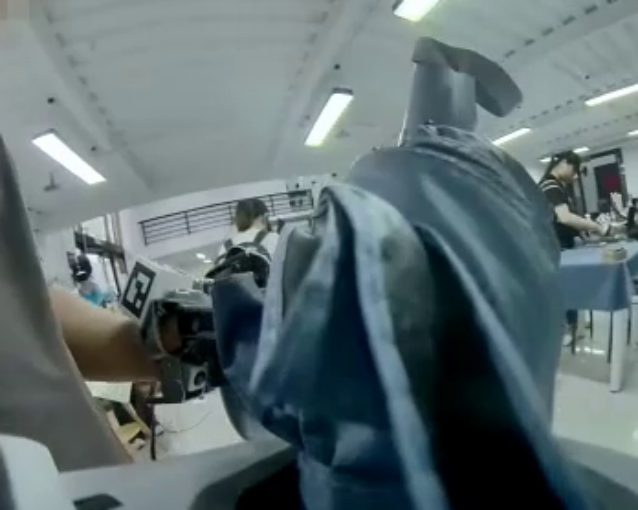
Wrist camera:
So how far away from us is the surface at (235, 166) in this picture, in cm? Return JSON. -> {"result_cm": 456.1}
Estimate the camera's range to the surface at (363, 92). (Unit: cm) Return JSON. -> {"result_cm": 303.2}
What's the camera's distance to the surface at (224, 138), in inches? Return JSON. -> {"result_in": 143.3}
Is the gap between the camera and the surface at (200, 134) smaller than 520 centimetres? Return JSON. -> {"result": true}
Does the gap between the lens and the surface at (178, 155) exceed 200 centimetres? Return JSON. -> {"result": true}
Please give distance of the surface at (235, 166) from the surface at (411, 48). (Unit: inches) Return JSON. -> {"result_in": 123.0}
